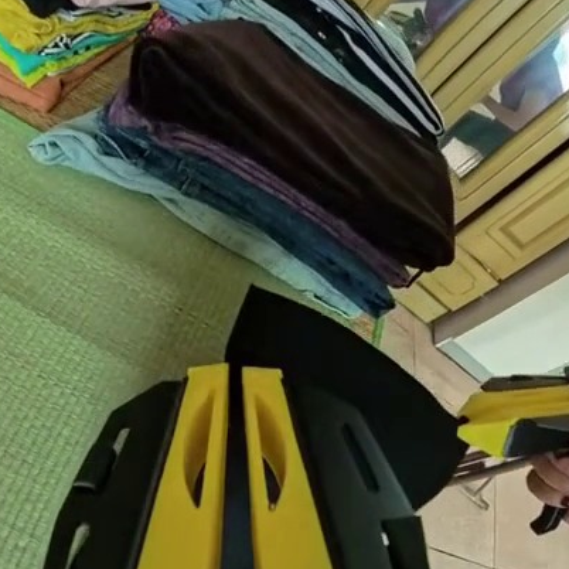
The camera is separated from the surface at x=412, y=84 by 996 mm.
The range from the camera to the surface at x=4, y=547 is 290 mm.
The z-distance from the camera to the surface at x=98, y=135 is 617 mm.
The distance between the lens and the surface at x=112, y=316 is 523 mm.
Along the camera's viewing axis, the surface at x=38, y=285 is 484 mm out.
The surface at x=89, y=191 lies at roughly 620 mm from the camera.
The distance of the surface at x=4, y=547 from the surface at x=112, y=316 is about 332 mm.
